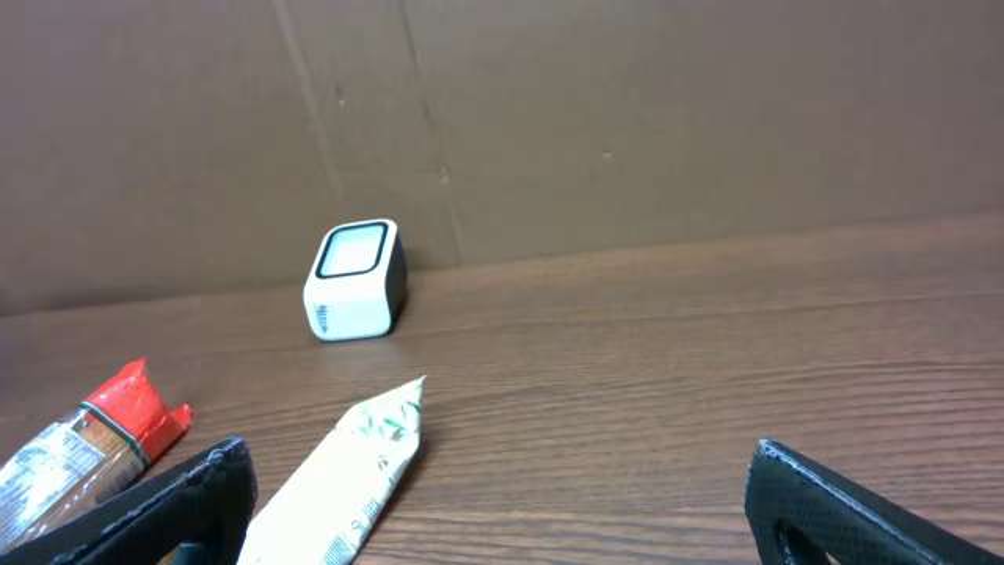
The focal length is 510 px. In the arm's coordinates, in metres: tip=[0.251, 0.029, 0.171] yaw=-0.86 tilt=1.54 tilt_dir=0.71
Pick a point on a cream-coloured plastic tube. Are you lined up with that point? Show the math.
Cream-coloured plastic tube: pixel (311, 526)
Going straight down, the gripper lands: below the image
Gap right in the image ≈ -0.132 m
Gap up in the image ≈ 0.120 m
Image right, in the arm's axes = (cos(yaw), sin(yaw)) = (cos(-0.86), sin(-0.86)) = (0.652, -0.758)
Image up, in the arm's axes = (-sin(yaw), cos(yaw)) = (0.758, 0.652)
Move = gap right × image right + gap up × image up = -0.132 × (0.652, -0.758) + 0.120 × (0.758, 0.652) = (0.005, 0.178) m
New position = tip + move = (0.251, 0.029) + (0.005, 0.178) = (0.256, 0.207) m
Distance to move = √(0.005² + 0.178²) = 0.178 m
Lined up (within 0.02 m)? 0.178 ≥ 0.02, so no
